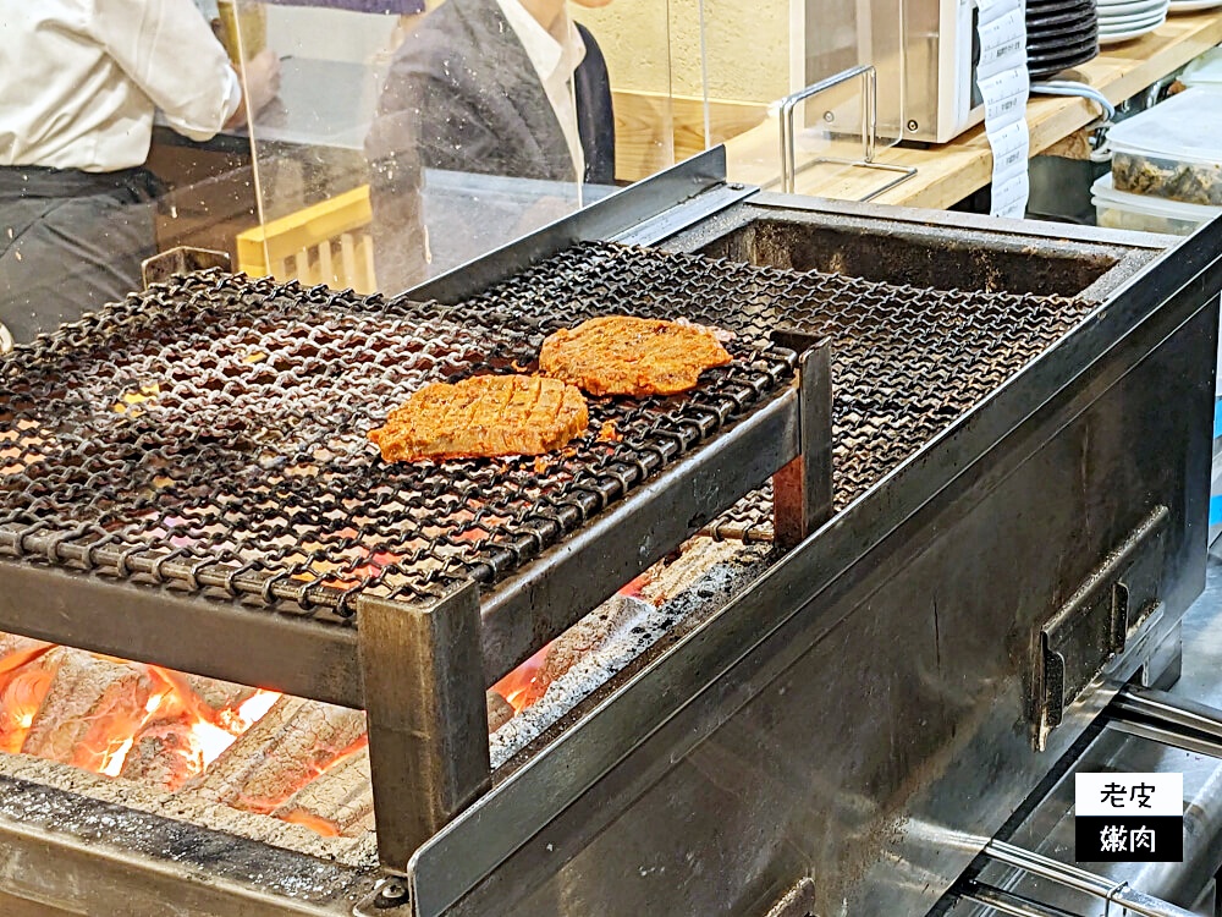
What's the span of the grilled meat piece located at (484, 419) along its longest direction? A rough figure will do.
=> The estimate for the length of the grilled meat piece located at (484, 419) is 106 mm.
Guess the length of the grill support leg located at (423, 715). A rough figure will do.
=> In the real world, the longest dimension of the grill support leg located at (423, 715) is about 113 mm.
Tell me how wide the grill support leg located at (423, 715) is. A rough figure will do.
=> A grasp on the grill support leg located at (423, 715) requires a jaw opening of about 51 mm.
